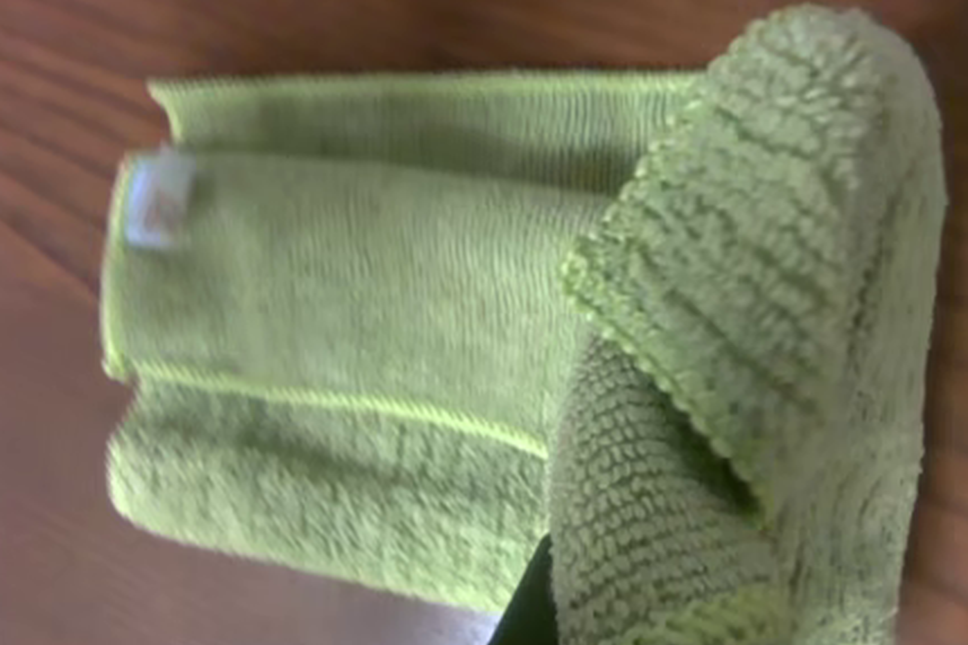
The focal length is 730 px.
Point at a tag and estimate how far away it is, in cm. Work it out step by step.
Position in the image: (159, 190)
Edges: (146, 247), (170, 146)
Apparent size = √((170 − 146)² + (247 − 146)²) = 104 px
Physical size ≈ 2.7 cm
Depth = focal length × physical size ÷ apparent size = 730 × 2.7 ÷ 104 = 19.0 cm
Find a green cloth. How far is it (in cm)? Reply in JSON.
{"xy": [520, 280], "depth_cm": 16.5}
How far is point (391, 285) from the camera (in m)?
0.175
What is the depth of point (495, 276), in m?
0.167
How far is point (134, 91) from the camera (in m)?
0.207
